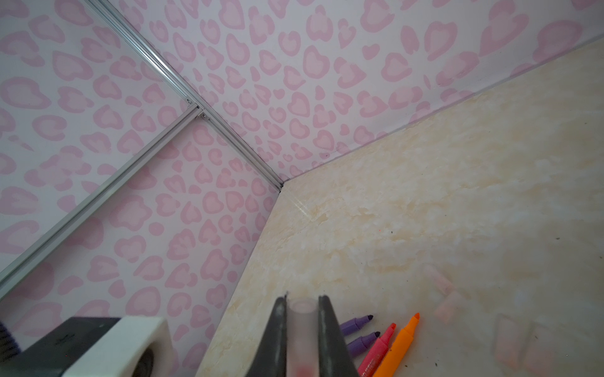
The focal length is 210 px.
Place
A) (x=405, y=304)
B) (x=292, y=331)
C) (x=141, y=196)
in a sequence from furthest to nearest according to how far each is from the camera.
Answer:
(x=141, y=196)
(x=405, y=304)
(x=292, y=331)

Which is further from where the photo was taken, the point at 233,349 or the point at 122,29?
the point at 122,29

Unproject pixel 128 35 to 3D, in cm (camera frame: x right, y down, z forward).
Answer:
(-50.2, -42.3, 61.7)

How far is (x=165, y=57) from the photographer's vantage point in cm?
66.3

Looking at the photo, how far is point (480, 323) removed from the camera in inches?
8.88

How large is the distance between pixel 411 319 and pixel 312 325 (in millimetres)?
252

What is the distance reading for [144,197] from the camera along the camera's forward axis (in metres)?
0.58

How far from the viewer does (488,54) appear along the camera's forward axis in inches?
16.31

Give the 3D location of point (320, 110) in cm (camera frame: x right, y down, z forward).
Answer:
(5.9, -21.5, 61.6)

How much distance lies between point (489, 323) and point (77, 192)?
773 mm

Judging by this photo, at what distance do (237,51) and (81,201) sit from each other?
51.6 cm

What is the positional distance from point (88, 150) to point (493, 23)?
903 mm

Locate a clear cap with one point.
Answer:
(302, 326)

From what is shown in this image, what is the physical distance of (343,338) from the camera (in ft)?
0.22

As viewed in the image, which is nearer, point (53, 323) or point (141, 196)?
point (53, 323)

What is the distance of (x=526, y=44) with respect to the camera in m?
0.39

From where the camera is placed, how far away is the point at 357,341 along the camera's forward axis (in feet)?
0.93

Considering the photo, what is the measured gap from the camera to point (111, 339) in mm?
89
